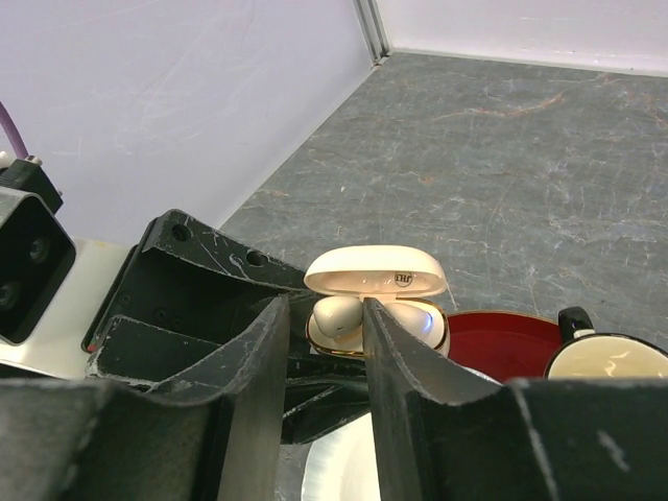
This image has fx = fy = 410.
the white earbud at (x=337, y=313) range from camera:
5.9 inches.
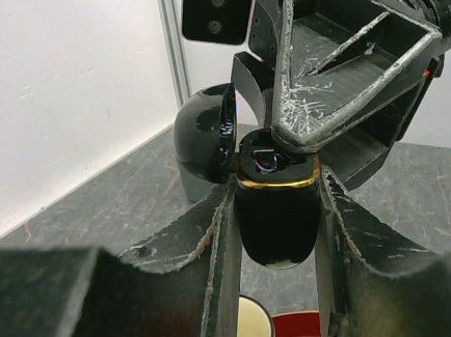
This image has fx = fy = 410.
the red tray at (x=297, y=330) range from camera:
15.9 inches.
